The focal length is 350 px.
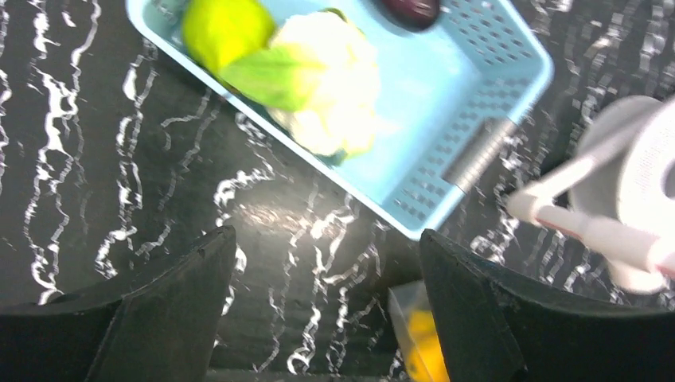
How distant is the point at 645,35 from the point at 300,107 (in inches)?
19.21

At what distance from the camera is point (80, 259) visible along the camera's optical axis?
0.322m

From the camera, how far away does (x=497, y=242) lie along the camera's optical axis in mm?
453

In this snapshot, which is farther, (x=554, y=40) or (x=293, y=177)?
(x=554, y=40)

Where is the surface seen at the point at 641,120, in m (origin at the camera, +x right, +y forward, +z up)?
(0.408, 0.447, 0.097)

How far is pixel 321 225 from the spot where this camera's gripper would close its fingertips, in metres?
0.232

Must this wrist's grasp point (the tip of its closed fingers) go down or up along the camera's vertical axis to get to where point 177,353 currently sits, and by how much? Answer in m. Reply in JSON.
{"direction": "down", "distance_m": 0.027}

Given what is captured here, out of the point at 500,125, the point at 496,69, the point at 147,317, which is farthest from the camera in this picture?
the point at 496,69

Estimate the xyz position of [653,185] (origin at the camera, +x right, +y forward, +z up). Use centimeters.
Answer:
(39.2, 41.3, 1.1)

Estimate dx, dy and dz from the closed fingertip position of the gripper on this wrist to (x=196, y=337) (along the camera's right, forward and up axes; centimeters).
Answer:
(-4.1, -4.0, -2.8)

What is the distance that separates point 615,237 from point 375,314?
260 millimetres

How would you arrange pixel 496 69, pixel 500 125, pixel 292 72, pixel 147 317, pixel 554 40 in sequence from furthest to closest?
1. pixel 554 40
2. pixel 496 69
3. pixel 500 125
4. pixel 292 72
5. pixel 147 317

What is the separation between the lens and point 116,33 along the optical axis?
11.37 inches

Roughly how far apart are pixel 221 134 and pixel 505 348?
30.6cm

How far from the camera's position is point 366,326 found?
428 mm

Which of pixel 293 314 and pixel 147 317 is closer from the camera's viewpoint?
pixel 147 317

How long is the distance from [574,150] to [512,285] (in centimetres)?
46.7

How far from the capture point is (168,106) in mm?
312

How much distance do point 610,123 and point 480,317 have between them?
1.653 ft

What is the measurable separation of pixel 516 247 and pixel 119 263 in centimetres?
47.8

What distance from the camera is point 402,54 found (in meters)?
0.357

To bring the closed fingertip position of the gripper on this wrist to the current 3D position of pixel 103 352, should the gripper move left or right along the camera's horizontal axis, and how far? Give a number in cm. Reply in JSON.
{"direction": "left", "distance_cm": 4.1}

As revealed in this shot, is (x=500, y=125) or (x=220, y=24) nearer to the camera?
(x=220, y=24)

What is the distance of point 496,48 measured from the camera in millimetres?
342

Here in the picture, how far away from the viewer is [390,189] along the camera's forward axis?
39.0 cm

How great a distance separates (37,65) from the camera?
0.917ft

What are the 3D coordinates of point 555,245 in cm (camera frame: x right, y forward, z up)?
(31.7, 48.3, -7.2)
